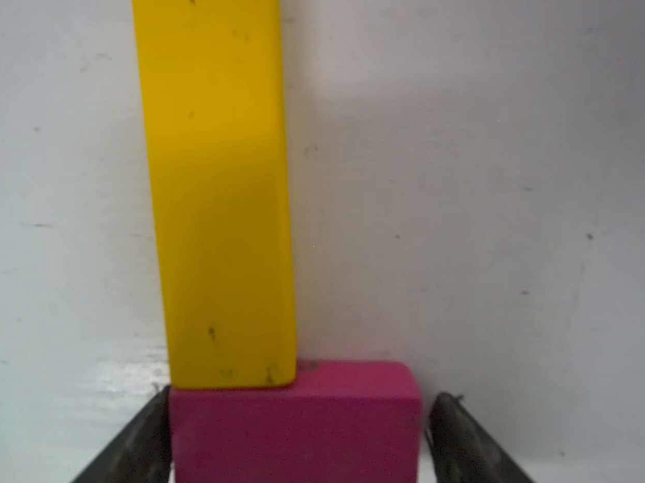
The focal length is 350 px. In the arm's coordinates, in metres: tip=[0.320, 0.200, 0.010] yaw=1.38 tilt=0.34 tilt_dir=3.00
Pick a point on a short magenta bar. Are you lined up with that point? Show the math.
Short magenta bar: at (296, 434)
Going straight down, the gripper lands at: (310, 416)
Error right in the picture ≈ -0.004 m
Error up in the picture ≈ 0.002 m
Picture right, in the arm's axes = (cos(yaw), sin(yaw)) = (cos(1.38), sin(1.38)) = (0.190, 0.982)
Picture up, in the arm's axes = (-sin(yaw), cos(yaw)) = (-0.982, 0.190)
Move = error right × picture right + error up × picture up = -0.004 × (0.190, 0.982) + 0.002 × (-0.982, 0.190) = (-0.003, -0.004) m
New position = tip + move = (0.320, 0.200) + (-0.003, -0.004) = (0.317, 0.196) m
Length of the move = √((-0.003)² + (-0.004)²) = 0.005 m
Lined up (within 0.02 m)? 0.005 < 0.02, so yes
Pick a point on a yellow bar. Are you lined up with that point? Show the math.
Yellow bar: at (217, 160)
Going straight down, the gripper lands at: (310, 416)
Error right in the picture ≈ -0.022 m
Error up in the picture ≈ 0.064 m
Picture right, in the arm's axes = (cos(yaw), sin(yaw)) = (cos(1.38), sin(1.38)) = (0.190, 0.982)
Picture up, in the arm's axes = (-sin(yaw), cos(yaw)) = (-0.982, 0.190)
Move = error right × picture right + error up × picture up = -0.022 × (0.190, 0.982) + 0.064 × (-0.982, 0.190) = (-0.067, -0.009) m
New position = tip + move = (0.320, 0.200) + (-0.067, -0.009) = (0.253, 0.191) m
Length of the move = √((-0.067)² + (-0.009)²) = 0.068 m
Lined up (within 0.02 m)? 0.068 ≥ 0.02, so no
